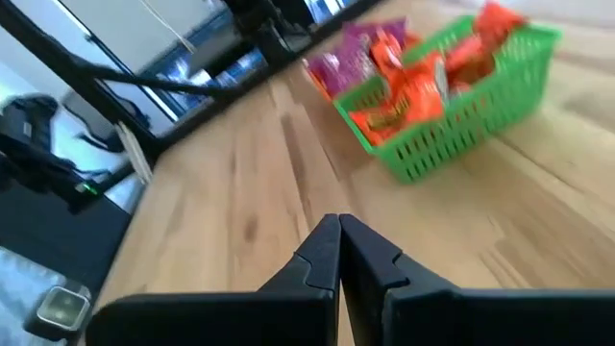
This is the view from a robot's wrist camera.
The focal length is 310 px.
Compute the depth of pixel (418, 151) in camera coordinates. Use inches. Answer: about 9.4in
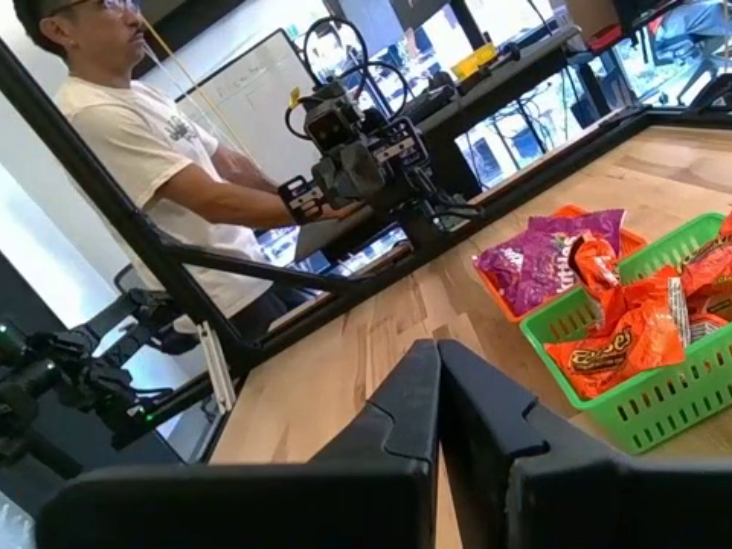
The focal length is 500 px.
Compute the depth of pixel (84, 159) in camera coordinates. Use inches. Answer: about 27.9in
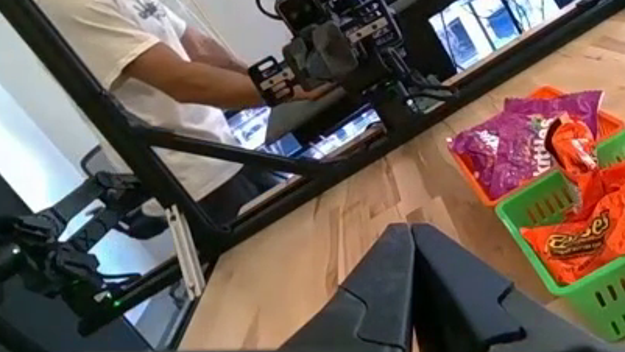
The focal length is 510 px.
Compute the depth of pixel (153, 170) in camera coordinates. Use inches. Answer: about 31.1in
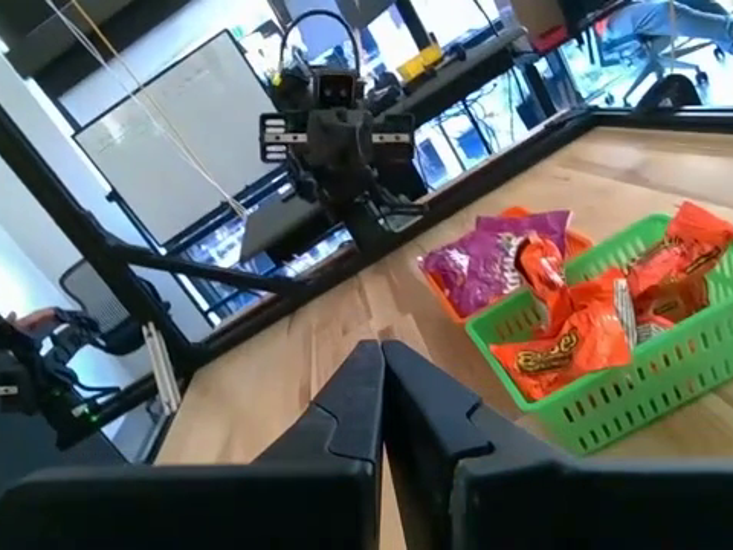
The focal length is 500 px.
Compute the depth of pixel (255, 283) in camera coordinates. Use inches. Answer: about 30.1in
